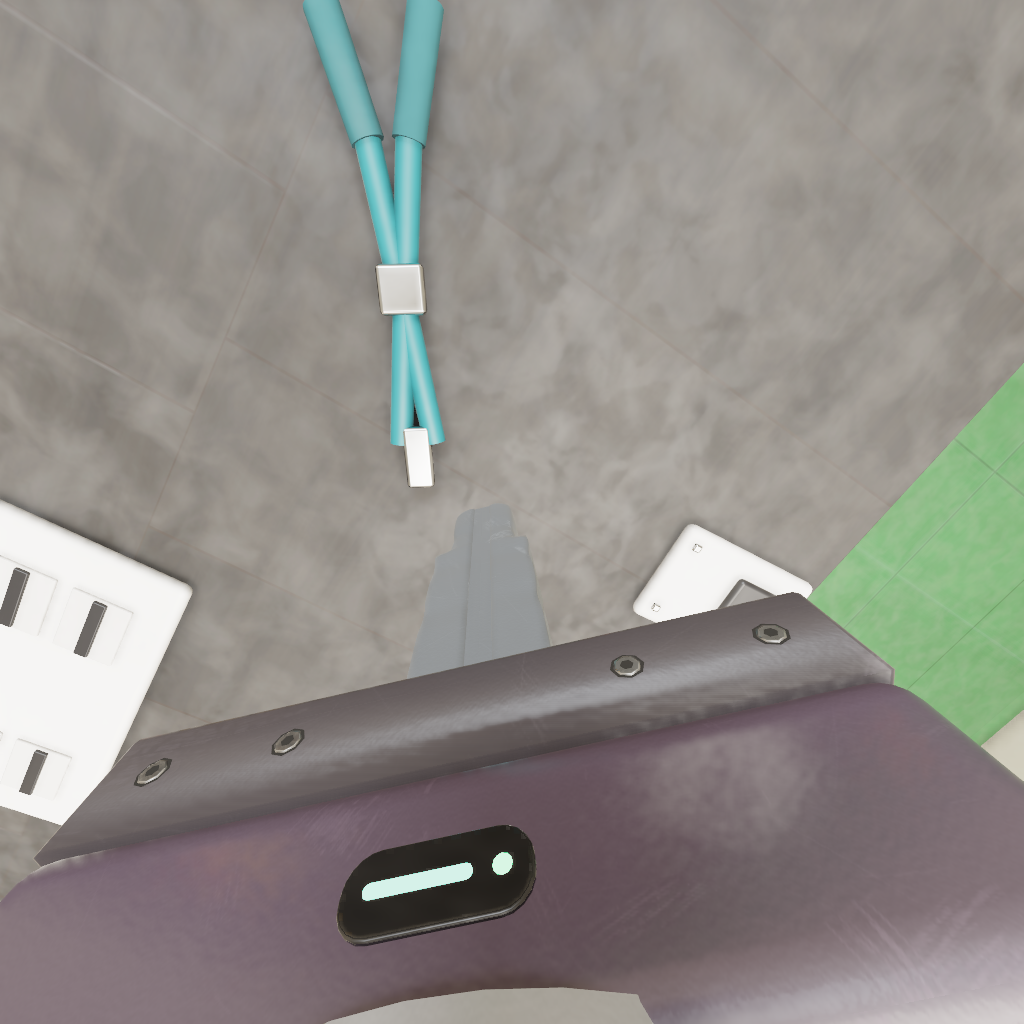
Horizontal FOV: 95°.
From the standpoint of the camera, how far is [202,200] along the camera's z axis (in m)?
0.289

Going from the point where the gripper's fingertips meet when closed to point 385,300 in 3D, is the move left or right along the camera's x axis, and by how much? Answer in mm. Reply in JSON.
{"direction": "left", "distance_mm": 71}

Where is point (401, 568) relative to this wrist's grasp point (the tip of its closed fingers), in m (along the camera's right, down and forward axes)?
(-0.081, 0.037, 0.194)

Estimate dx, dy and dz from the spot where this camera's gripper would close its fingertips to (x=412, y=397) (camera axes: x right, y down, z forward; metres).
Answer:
(-0.060, -0.089, 0.138)

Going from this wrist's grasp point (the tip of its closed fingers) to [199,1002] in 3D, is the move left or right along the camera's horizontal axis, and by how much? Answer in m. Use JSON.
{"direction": "left", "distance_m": 0.018}

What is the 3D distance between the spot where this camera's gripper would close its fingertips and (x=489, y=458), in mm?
174

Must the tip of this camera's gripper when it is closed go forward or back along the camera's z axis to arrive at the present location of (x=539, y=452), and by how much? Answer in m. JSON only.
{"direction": "forward", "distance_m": 0.167}

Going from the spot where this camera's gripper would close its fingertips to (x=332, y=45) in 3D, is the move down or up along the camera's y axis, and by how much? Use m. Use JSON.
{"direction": "up", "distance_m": 0.259}

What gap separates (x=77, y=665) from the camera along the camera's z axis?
37.9 centimetres

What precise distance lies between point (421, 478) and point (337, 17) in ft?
0.843

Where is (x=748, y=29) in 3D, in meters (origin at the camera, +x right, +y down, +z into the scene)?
(0.139, -0.284, 0.273)

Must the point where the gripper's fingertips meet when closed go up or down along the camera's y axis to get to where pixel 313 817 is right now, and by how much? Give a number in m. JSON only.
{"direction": "down", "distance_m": 0.027}

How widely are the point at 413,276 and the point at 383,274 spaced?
1.9cm

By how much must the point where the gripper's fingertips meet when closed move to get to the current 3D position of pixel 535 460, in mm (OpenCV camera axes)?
(27, -48, 169)

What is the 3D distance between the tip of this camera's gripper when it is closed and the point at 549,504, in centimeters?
18.6

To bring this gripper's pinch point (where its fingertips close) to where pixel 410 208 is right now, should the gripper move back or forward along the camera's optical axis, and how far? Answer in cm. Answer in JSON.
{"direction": "forward", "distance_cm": 9.6}

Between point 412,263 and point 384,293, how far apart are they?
25 millimetres

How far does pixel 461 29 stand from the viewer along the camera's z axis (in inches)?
10.51

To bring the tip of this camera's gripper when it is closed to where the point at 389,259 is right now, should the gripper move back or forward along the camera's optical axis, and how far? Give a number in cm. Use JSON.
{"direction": "forward", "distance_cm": 10.4}

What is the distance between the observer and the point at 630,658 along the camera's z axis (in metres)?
0.067
